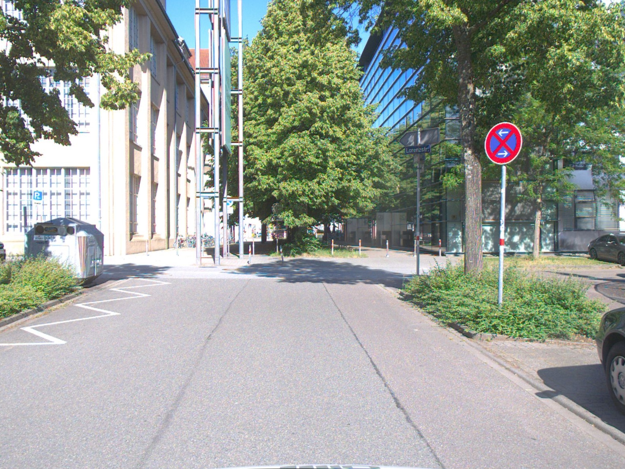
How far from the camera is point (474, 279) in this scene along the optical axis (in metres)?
11.7

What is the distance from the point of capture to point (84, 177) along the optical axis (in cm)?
3511

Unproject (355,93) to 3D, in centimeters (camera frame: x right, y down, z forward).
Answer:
(234, -733, 3458)

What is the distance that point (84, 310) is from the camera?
11953mm

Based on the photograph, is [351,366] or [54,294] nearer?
[351,366]

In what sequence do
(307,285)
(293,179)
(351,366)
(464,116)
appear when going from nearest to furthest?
(351,366)
(464,116)
(307,285)
(293,179)

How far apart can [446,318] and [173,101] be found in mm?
46862

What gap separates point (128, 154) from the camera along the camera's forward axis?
117ft

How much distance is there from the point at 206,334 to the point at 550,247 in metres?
30.6

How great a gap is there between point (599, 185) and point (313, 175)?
14324mm

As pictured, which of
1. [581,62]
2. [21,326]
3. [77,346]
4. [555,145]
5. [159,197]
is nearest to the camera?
[77,346]

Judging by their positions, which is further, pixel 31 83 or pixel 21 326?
pixel 31 83

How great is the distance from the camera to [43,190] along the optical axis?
1369 inches

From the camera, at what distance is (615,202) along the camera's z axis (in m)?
36.8

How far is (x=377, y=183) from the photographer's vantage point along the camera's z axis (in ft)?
129

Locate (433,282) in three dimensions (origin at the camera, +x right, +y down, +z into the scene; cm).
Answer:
(231, 88, 1217)

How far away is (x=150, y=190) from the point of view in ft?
137

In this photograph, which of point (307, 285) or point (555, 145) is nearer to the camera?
point (307, 285)

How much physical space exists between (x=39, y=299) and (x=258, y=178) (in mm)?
21831

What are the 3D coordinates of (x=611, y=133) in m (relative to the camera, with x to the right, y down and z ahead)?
(13.95, -4.47, 29.75)

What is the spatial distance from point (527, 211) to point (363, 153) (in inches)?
383

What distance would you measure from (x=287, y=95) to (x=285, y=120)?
1.52 metres

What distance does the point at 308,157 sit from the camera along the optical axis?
3067cm
